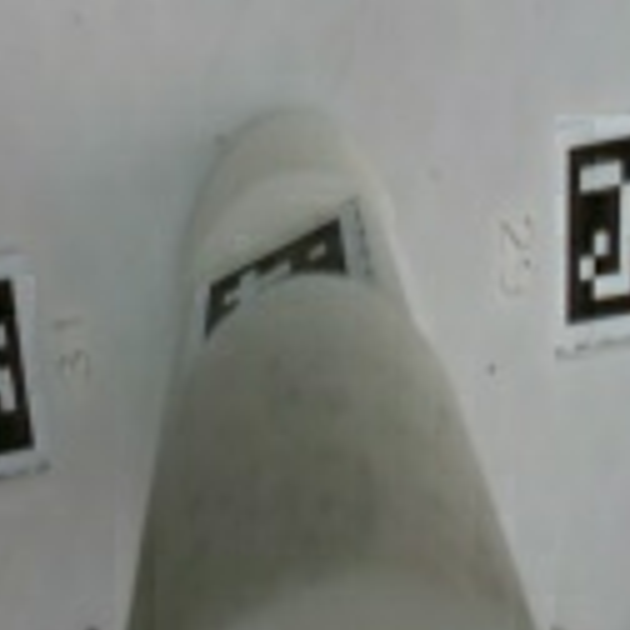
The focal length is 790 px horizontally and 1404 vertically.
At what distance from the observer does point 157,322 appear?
15.0cm

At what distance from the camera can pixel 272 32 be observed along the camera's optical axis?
0.142 metres

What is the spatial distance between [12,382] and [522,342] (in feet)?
0.325

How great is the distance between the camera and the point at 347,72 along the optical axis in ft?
0.472

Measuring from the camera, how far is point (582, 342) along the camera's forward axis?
0.156 m

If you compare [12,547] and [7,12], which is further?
[12,547]

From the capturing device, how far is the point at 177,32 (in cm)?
14.0

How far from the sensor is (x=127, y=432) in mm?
154

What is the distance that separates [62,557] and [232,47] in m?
0.068

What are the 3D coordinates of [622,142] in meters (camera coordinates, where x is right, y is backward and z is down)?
(0.057, -0.149, -0.018)

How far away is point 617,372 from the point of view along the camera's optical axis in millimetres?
158

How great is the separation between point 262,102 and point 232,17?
0.033 ft

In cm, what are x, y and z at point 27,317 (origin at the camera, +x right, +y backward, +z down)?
(-5.5, -14.9, 0.0)

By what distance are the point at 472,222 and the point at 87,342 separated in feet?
0.245

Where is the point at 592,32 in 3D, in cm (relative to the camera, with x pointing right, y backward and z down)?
(5.0, -14.5, -2.9)

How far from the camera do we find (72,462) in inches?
6.10

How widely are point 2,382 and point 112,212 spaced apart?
2.9 centimetres

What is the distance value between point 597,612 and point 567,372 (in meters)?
0.032

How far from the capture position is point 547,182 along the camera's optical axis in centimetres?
15.0
